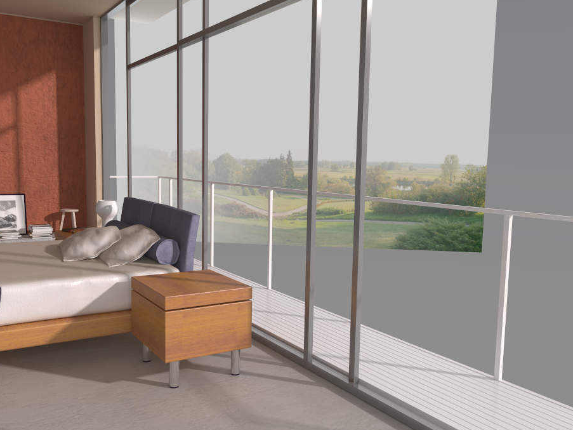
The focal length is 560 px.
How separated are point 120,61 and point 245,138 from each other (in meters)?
6.49

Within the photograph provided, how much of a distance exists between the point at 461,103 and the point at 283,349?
69.8 ft

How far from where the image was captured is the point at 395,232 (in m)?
23.9

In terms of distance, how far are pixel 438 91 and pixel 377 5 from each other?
170 inches

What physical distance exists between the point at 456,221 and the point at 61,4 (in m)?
19.6

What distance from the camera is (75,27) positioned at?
7839mm

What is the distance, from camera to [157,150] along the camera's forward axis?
24922mm

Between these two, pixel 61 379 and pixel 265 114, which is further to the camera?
pixel 265 114

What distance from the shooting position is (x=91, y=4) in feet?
22.4

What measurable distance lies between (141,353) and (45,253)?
4.23ft

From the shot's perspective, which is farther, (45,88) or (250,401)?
(45,88)

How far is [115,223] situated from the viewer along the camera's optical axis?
16.6 feet

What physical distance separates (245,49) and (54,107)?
1723 centimetres

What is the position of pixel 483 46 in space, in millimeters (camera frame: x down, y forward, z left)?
(-6796, 22816, -7981)

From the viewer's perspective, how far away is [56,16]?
746 centimetres

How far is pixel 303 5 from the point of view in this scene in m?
23.6

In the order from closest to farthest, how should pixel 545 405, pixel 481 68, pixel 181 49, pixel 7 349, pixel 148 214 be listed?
pixel 545 405
pixel 7 349
pixel 148 214
pixel 181 49
pixel 481 68

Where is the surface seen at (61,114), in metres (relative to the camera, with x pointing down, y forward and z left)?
(-1.39, 7.84, 3.11)

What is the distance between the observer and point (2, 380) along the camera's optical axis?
11.0 feet

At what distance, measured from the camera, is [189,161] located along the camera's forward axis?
24792 millimetres

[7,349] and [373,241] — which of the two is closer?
[7,349]

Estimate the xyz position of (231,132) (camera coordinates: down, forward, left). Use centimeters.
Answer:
(-357, 2444, 239)

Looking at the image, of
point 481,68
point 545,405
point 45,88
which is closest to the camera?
point 545,405
